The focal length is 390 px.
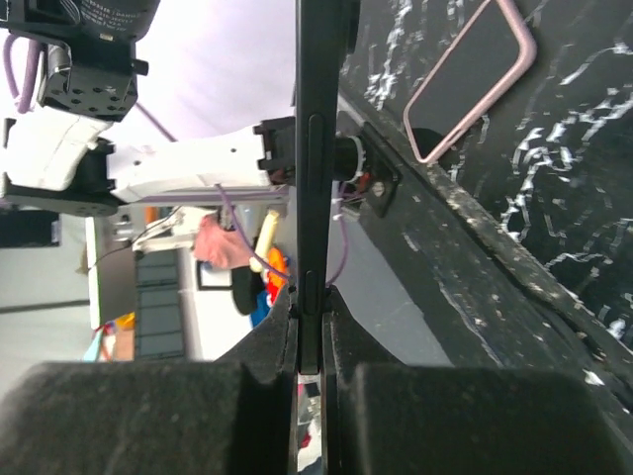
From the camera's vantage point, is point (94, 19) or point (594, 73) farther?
point (594, 73)

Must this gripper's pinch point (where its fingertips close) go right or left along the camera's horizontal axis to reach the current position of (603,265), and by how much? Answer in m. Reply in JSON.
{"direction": "right", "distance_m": 0.195}

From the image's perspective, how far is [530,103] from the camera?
11.94 inches

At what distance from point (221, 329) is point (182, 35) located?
2243mm

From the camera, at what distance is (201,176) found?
0.485 meters

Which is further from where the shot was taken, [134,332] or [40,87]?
[134,332]

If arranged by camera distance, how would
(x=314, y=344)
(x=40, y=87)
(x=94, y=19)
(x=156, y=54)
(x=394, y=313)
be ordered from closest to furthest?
(x=314, y=344) < (x=94, y=19) < (x=40, y=87) < (x=394, y=313) < (x=156, y=54)

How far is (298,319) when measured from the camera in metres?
0.106

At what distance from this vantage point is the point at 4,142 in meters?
0.386

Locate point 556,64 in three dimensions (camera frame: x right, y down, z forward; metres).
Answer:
(0.176, -0.130, 0.282)

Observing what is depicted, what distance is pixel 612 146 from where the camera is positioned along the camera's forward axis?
0.250 meters

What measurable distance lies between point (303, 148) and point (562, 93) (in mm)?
279

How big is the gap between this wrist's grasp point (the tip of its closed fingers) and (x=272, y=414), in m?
0.105

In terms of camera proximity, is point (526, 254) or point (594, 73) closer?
point (594, 73)

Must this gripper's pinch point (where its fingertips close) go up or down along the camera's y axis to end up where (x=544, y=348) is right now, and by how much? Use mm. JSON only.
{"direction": "down", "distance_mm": 66}

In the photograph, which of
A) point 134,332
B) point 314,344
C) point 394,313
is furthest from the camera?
point 134,332

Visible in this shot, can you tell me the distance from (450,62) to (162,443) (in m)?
0.420

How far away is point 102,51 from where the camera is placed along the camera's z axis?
0.255 meters

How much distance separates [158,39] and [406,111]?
0.451m

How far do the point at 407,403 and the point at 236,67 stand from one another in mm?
774

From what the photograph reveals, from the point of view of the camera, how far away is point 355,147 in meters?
0.535

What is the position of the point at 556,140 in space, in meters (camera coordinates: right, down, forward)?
(0.178, -0.075, 0.285)

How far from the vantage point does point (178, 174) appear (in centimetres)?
47.5

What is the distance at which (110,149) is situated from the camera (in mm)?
470

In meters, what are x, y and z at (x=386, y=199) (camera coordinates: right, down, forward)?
(0.089, -0.054, 0.500)

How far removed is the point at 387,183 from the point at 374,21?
0.217 m

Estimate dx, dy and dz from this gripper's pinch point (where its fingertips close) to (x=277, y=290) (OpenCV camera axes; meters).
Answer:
(-0.086, 0.088, 0.711)
